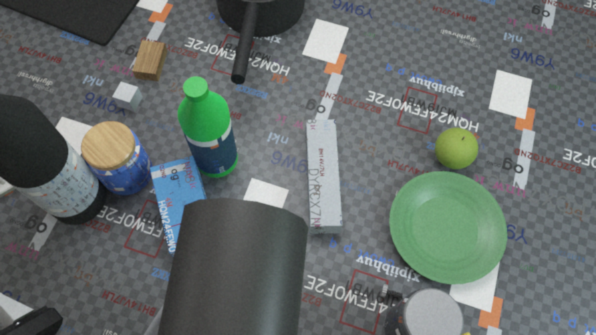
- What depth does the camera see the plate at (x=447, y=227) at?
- approx. 79.0cm
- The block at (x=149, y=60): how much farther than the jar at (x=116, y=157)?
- approx. 16.6cm
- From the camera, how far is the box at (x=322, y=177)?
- approx. 78.1cm
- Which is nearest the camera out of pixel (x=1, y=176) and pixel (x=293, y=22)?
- pixel (x=1, y=176)
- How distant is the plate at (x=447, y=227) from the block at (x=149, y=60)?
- approx. 56.8cm
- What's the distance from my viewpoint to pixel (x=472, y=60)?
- approx. 92.3cm
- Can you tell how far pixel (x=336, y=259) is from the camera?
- approx. 77.1cm
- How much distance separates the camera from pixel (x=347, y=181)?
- approx. 82.2cm
